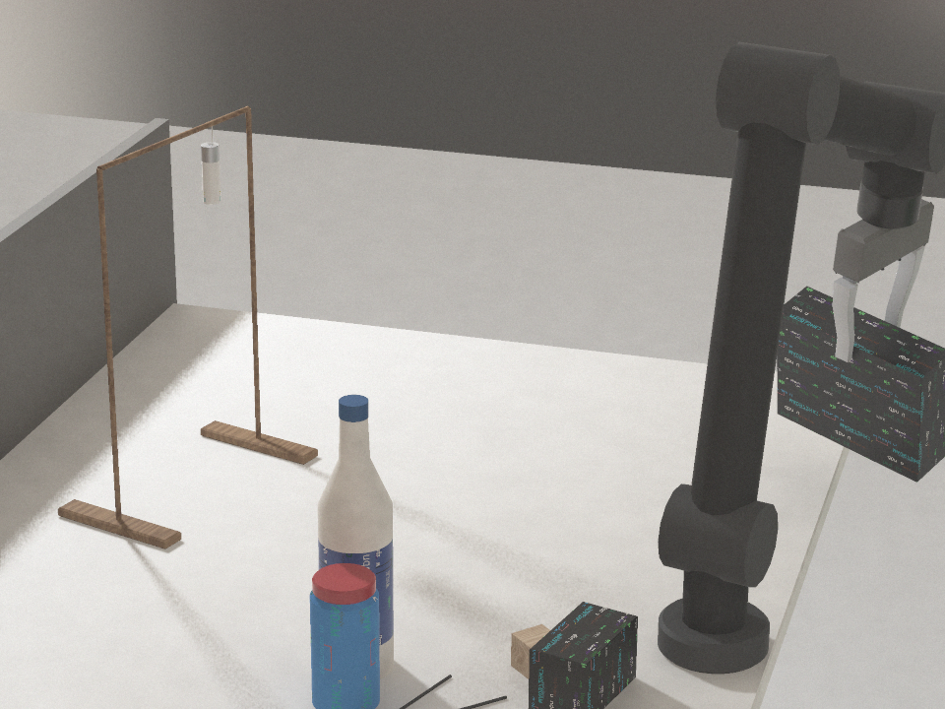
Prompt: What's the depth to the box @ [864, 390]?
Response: Roughly 2.84 meters

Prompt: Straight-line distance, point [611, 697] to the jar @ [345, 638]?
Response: Roughly 0.29 meters

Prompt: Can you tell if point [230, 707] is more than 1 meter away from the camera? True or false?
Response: True

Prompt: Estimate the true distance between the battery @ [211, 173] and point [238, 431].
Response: Roughly 0.38 meters

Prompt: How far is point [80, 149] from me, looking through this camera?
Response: Roughly 7.18 meters

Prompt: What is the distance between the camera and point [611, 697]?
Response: Roughly 2.48 meters

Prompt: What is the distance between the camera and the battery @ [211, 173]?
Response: Roughly 2.83 meters

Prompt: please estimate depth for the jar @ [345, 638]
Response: Roughly 2.40 meters

